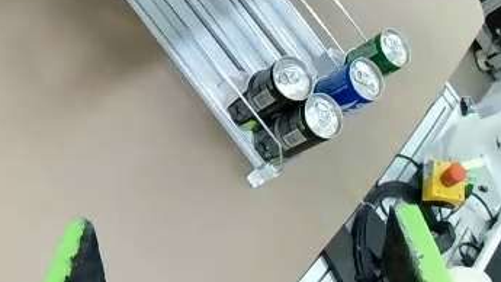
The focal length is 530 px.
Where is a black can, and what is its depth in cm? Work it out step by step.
Position in the image: (305, 127)
Edge pixels: (287, 112), (310, 147)
Size in the image = √((310 − 287)² + (147 − 112)²) = 42 px
Actual size ≈ 4.7 cm
Depth = focal length × actual size ÷ size in the image = 530 × 4.7 ÷ 42 = 59.3 cm
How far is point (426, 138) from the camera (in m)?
0.997
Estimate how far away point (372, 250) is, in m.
0.838
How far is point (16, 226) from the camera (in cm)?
50.6
